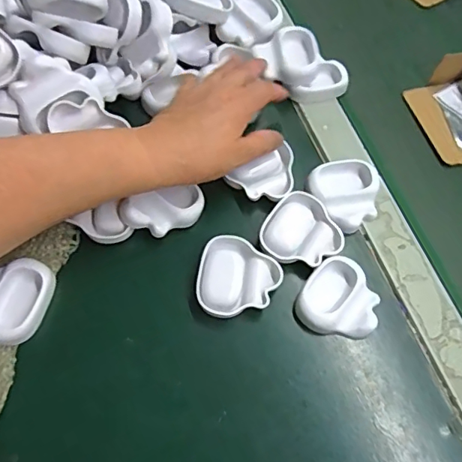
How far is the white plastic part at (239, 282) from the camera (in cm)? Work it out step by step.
Opposite edges: (196, 277), (283, 277)
True size ~ 6.7 cm
Size in the image = 283 - 196 = 87 px
Focal length ~ 480 px
Distance from the camera = focal length * true size / size in the image = 480 * 6.7 / 87 = 37.0 cm
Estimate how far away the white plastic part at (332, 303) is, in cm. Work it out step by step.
Opposite edges: (295, 301), (380, 301)
True size ~ 6.5 cm
Size in the image = 380 - 295 = 85 px
Distance from the camera = focal length * true size / size in the image = 480 * 6.5 / 85 = 36.7 cm
